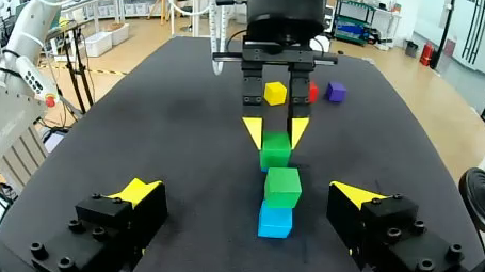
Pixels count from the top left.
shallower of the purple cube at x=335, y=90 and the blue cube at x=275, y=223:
blue cube
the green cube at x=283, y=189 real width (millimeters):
34
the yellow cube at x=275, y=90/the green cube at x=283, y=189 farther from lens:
yellow cube
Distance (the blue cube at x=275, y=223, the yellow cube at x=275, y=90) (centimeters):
25.8
